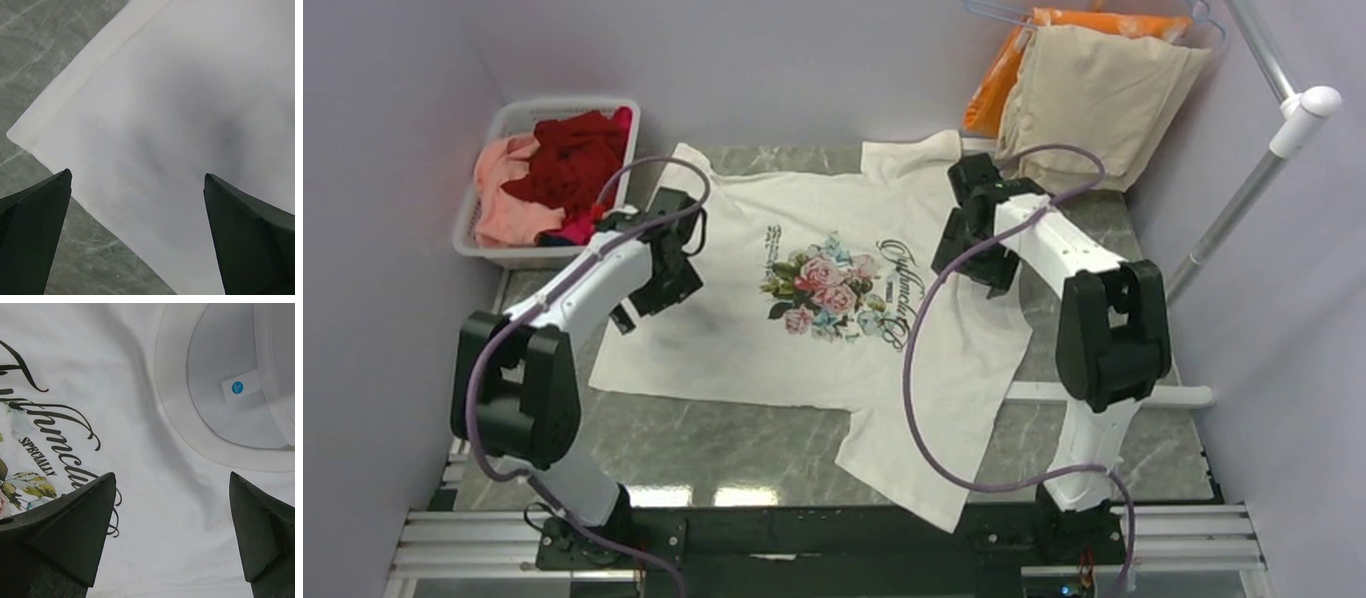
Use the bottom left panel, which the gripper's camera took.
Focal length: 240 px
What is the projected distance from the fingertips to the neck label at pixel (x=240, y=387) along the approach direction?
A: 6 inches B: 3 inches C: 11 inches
B
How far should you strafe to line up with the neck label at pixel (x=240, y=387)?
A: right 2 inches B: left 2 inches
A
